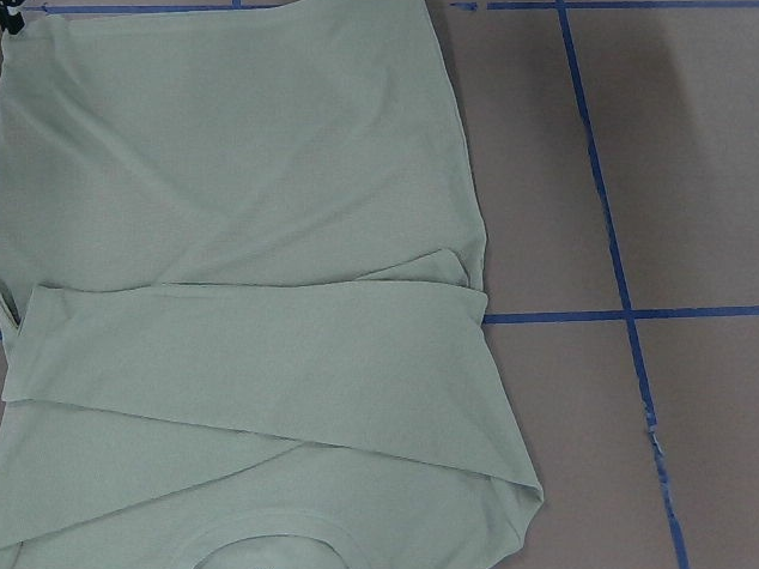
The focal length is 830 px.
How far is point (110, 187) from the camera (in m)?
0.888
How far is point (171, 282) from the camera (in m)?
0.838
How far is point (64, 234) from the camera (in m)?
0.870
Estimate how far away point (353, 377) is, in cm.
81.0
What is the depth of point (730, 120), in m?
0.967
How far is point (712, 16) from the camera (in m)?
1.023
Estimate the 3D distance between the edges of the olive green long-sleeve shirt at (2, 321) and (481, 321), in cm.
47.1
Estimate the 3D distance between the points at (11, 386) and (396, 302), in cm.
38.0
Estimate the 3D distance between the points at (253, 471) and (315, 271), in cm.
21.0
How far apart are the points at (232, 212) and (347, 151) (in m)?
0.149
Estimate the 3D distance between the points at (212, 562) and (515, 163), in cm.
52.4
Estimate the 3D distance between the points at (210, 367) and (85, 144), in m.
0.289
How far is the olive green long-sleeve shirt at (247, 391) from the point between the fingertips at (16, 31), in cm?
49.3
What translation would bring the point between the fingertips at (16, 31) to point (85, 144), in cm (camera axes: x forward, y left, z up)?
-4.0, -9.0, -13.3
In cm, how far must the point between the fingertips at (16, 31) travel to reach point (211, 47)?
22.3
